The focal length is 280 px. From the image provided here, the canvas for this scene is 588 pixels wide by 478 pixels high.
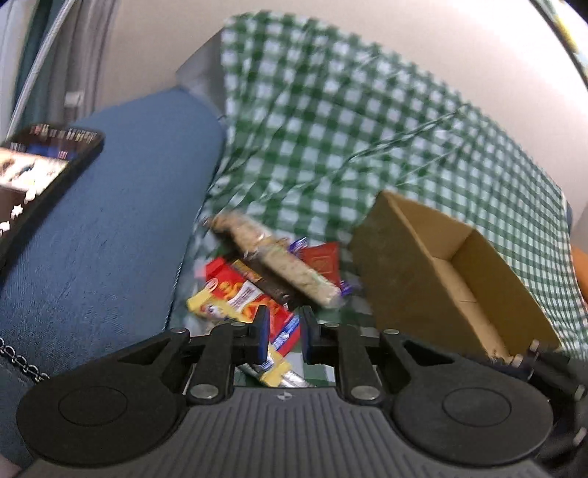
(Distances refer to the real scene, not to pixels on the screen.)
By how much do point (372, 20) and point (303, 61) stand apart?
34.9 centimetres

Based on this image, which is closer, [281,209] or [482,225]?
[281,209]

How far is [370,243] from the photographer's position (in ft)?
1.429

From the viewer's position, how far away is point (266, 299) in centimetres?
31.2

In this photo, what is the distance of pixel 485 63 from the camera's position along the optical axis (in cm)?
63.9

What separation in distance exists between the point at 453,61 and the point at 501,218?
0.573 m

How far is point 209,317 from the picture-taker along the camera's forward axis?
0.233 m

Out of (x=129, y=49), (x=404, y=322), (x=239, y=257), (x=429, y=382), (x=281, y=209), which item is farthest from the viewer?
(x=129, y=49)

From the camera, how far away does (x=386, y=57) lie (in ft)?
1.809

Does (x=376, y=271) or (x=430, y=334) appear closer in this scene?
(x=430, y=334)

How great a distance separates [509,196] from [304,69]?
0.808 metres

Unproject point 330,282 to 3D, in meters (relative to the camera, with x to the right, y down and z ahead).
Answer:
(0.060, 0.050, 0.367)

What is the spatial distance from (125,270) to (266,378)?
15.5 cm

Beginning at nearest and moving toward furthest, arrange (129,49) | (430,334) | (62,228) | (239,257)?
(62,228)
(430,334)
(239,257)
(129,49)

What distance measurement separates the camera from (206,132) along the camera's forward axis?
37.3cm

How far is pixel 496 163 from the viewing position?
693 millimetres

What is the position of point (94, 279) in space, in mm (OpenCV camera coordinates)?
(-93, 16, 108)

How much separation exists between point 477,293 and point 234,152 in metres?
0.579

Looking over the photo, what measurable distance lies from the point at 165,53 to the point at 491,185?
3.633ft

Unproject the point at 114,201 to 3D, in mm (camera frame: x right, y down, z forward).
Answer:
(-108, -28, 145)

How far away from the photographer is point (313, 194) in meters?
0.558

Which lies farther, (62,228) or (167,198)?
(167,198)

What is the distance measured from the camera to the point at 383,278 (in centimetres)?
37.7
